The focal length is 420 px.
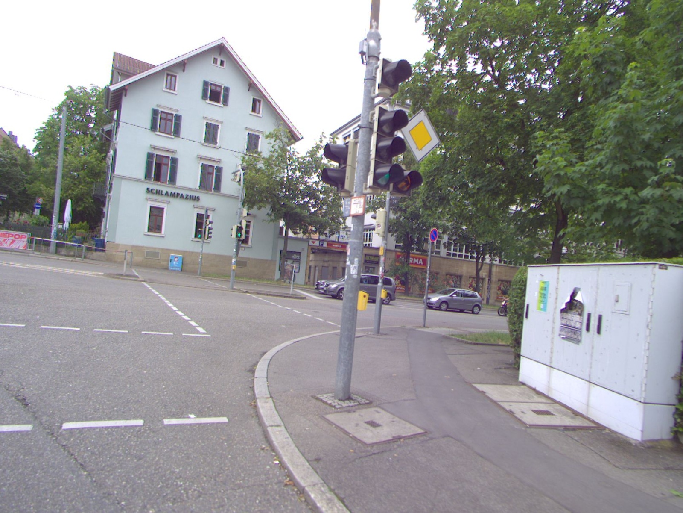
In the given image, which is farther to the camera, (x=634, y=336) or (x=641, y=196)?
(x=641, y=196)

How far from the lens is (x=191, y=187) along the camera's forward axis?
103ft

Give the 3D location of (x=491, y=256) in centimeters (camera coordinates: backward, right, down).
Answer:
(-3566, 1294, -1)

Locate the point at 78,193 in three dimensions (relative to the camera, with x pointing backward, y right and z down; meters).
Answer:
(-43.27, -25.94, -5.92)

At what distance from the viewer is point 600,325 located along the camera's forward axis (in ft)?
14.9

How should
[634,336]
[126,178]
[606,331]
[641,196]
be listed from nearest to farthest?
[634,336] → [606,331] → [641,196] → [126,178]

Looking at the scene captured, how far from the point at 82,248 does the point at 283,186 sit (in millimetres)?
13866

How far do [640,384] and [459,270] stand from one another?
127ft

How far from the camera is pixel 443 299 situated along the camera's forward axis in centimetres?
2542

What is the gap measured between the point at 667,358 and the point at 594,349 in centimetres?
79

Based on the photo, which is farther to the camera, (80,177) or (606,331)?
(80,177)

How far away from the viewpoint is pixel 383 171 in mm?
4299

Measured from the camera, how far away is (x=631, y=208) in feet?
16.8

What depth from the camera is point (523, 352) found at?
673cm

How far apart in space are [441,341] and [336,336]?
2474 millimetres

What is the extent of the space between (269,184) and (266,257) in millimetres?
6664

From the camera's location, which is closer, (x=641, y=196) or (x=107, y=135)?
(x=641, y=196)

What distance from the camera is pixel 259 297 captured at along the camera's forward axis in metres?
18.2

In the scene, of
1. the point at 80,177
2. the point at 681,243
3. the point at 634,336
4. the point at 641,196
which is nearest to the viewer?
the point at 634,336

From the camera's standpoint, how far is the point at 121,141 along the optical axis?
29.5 m

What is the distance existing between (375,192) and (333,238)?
31.6 m

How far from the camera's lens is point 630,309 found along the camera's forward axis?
4.17 m

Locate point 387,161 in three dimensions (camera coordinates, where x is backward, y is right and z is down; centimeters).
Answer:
(-445, 49, -96)
